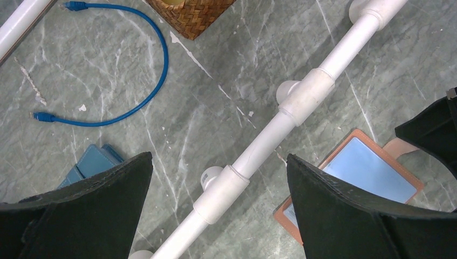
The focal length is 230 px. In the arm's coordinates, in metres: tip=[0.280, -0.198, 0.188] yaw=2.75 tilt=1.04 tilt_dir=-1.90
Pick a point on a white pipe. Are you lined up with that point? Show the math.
White pipe: at (21, 21)
Where the gripper would land if it went straight down: (234, 161)
Gap right in the image ~ -0.339 m
Gap up in the image ~ 0.216 m
Image right, in the arm's axes = (cos(yaw), sin(yaw)) = (cos(2.75), sin(2.75)) = (-0.924, 0.382)
Image up, in the arm's axes = (-sin(yaw), cos(yaw)) = (-0.382, -0.924)
Move = gap right * image right + gap up * image up = -0.339 * (-0.924, 0.382) + 0.216 * (-0.382, -0.924) = (0.231, -0.329) m
Goal = tip + move = (0.280, -0.198) + (0.231, -0.329) = (0.511, -0.527) m
Distance to move = sqrt(0.231**2 + (-0.329)**2) = 0.402 m
Lined up (within 0.02 m)? 0.402 >= 0.02, so no
